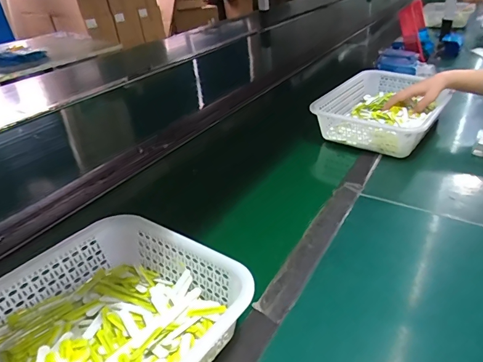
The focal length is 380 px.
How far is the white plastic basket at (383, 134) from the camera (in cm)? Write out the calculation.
Edges: (311, 102), (427, 132)
Actual size ≈ 30.0 cm
Apparent size = √((427 − 311)² + (132 − 102)²) = 120 px
Distance from the camera = focal length × actual size ÷ apparent size = 380 × 30.0 ÷ 120 = 95.0 cm
